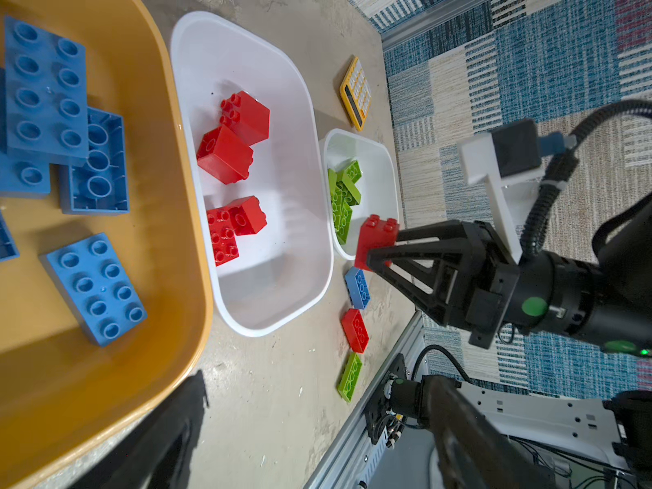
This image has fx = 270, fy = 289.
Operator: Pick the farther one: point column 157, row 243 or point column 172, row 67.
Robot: point column 157, row 243
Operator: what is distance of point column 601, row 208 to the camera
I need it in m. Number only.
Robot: 0.593
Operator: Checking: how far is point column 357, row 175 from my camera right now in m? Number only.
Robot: 0.513
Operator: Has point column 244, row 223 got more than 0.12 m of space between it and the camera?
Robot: yes
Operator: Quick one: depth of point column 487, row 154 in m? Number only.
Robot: 0.188
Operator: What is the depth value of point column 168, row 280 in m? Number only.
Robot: 0.205
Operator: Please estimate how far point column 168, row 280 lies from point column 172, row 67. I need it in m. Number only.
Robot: 0.140
